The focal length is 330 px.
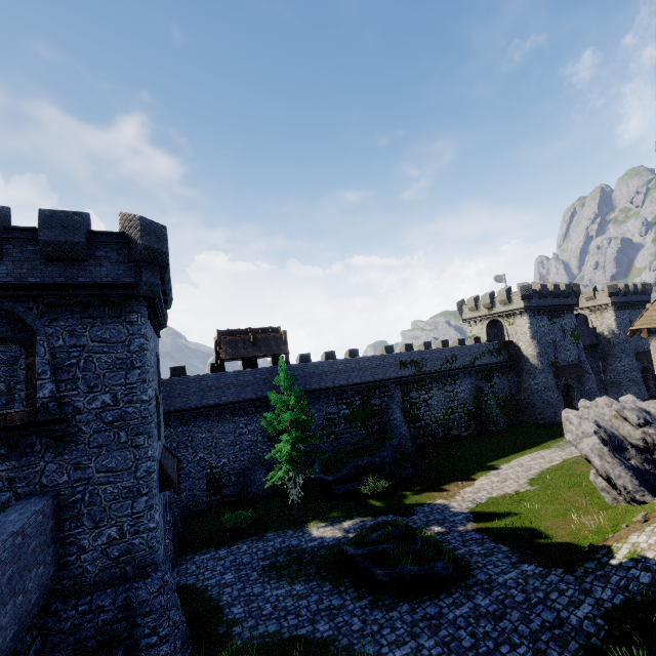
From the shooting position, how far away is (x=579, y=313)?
178 ft

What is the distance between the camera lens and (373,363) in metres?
33.8

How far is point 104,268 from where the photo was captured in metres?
12.9

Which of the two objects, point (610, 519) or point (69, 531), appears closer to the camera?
point (69, 531)

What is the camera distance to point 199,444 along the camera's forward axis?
26.6 m

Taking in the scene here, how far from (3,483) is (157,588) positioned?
6.52 metres

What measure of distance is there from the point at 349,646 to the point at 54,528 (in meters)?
11.1

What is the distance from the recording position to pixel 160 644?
11.6m

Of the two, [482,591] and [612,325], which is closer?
[482,591]

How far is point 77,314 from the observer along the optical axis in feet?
41.8

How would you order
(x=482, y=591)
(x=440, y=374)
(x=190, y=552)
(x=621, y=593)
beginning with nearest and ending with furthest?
(x=621, y=593)
(x=482, y=591)
(x=190, y=552)
(x=440, y=374)

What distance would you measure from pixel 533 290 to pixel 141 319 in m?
43.7

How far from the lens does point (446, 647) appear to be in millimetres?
11070

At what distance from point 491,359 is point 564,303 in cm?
1319

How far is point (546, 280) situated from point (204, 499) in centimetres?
6226

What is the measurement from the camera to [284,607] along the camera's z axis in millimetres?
13938

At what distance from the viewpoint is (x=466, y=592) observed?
516 inches

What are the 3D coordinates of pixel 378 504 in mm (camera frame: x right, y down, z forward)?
(3442, 11994, 22250)

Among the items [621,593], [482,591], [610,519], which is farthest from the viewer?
[610,519]

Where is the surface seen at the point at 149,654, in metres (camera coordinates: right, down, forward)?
(-6.19, 11.31, 11.36)

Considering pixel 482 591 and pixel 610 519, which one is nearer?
pixel 482 591

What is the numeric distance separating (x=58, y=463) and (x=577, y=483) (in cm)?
2794

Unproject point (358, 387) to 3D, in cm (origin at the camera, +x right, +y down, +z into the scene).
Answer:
(307, 608, 3325)
